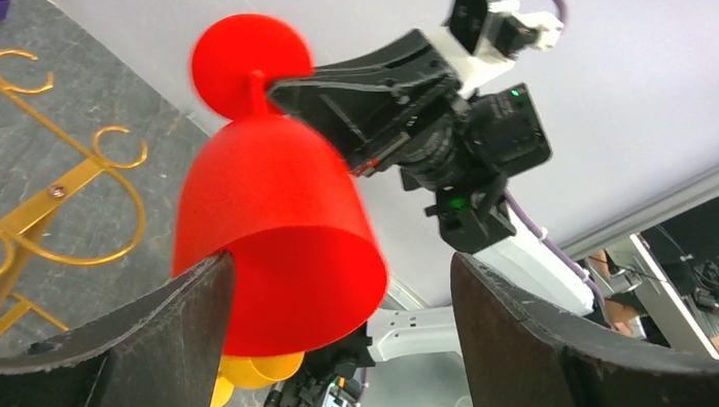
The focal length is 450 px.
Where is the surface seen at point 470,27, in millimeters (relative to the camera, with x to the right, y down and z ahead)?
(76, -121, 307)

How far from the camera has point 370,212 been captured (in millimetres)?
914

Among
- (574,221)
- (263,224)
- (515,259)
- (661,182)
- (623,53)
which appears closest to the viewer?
(263,224)

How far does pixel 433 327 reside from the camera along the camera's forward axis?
1.986 ft

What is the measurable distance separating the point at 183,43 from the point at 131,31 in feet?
0.345

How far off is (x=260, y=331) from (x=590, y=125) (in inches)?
27.26

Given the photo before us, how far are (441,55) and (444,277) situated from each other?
0.727 m

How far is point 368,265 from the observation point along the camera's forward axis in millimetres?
171

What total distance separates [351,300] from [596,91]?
0.648 meters

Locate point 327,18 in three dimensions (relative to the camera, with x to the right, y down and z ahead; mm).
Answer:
(-52, -296, 709)

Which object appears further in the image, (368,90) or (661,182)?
(661,182)

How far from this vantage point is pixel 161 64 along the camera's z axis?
0.819 m

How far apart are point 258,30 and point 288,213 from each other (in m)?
0.149

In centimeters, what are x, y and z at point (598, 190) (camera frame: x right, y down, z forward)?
(41.0, -2.3, 76.9)

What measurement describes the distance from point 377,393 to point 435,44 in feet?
2.131

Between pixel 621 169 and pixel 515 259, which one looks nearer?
pixel 515 259

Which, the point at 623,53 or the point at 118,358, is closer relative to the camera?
the point at 118,358

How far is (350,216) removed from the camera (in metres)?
0.157

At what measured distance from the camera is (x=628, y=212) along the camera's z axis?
781mm

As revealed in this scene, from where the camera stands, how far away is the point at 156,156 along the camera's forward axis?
0.733 meters

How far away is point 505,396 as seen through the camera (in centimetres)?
9.7

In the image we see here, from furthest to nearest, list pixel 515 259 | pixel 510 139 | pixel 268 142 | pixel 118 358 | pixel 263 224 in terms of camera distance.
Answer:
pixel 515 259 > pixel 510 139 > pixel 268 142 > pixel 263 224 > pixel 118 358

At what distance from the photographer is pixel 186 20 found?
0.763 m
